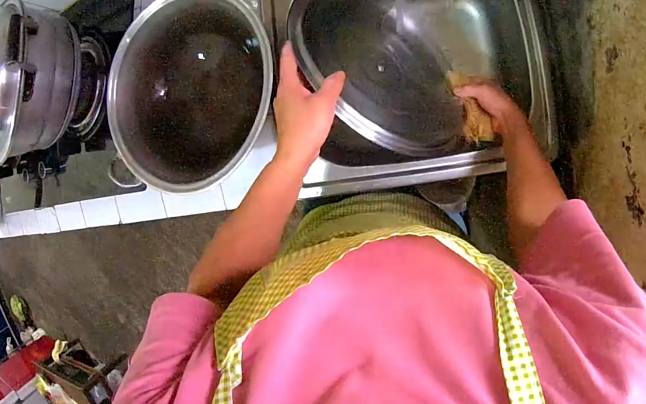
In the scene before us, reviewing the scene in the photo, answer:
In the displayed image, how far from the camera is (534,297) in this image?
182mm

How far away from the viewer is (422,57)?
0.497 meters

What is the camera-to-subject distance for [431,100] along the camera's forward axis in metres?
0.468

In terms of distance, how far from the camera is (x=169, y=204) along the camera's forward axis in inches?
26.18

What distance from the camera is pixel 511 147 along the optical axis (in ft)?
1.384

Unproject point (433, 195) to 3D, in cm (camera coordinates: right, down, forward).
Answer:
(33.5, -1.7, 100.0)

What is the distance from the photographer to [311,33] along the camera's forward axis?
1.502 ft

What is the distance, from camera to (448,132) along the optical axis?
46.9 cm

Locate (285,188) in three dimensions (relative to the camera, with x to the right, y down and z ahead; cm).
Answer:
(-3.8, -1.4, 34.7)

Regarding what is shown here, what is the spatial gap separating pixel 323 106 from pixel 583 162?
41.9 cm

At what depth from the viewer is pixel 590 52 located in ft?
1.085

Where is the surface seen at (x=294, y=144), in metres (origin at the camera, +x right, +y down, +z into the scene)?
(-0.030, -0.058, 0.345)

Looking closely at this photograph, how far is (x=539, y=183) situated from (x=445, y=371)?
1.035ft

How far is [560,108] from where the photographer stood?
17.68 inches
